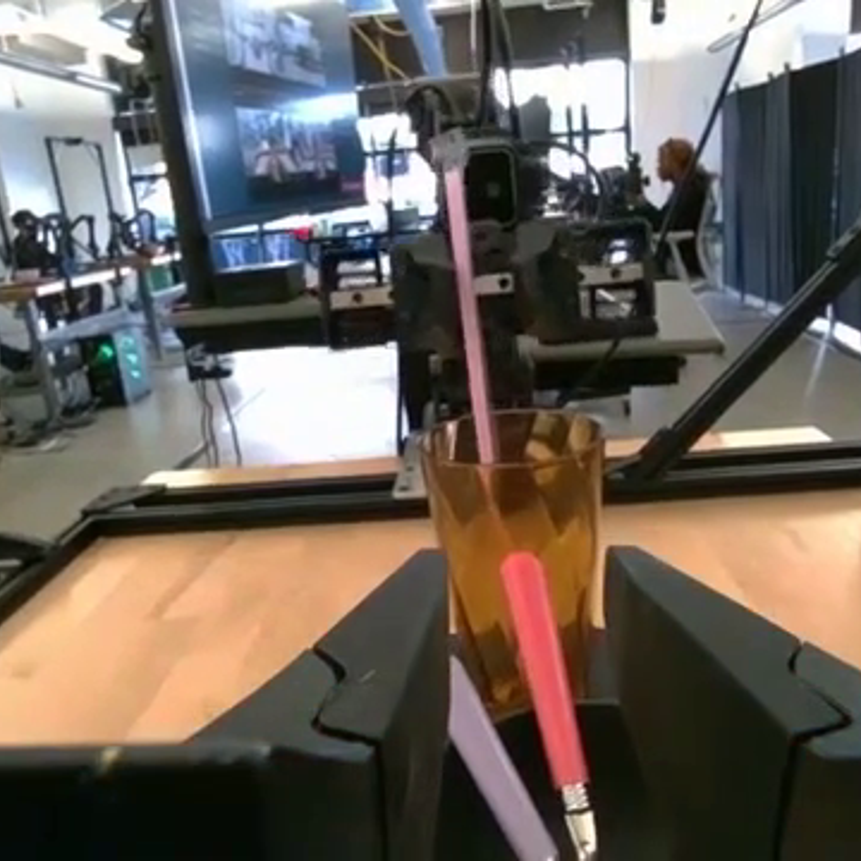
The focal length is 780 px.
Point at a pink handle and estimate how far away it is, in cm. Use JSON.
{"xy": [524, 582], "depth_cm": 32.6}
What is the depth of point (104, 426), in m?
4.528
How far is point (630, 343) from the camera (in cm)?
101.5
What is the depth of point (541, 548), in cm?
33.8
